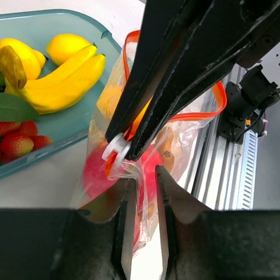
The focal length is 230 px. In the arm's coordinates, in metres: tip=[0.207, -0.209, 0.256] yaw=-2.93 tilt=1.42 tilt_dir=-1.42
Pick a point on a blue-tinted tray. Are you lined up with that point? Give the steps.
Blue-tinted tray: pixel (63, 125)
Where the gripper would land if lowered straight down: (92, 231)
Gap right in the picture ~ -0.076 m
Gap up in the picture ~ 0.174 m
Picture right, in the arm's axes = (cos(yaw), sin(yaw)) = (cos(-2.93), sin(-2.93)) = (-0.978, -0.210)
Picture up, in the arm's axes = (-sin(yaw), cos(yaw)) = (0.210, -0.978)
Move = gap right * picture right + gap up * picture up = -0.076 * (-0.978, -0.210) + 0.174 * (0.210, -0.978) = (0.111, -0.154) m
Target = tip + move = (0.207, -0.209) + (0.111, -0.154) = (0.318, -0.363) m
Distance to move = sqrt(0.111**2 + (-0.154)**2) = 0.190 m
Lined up (within 0.02 m)? 0.190 >= 0.02, so no
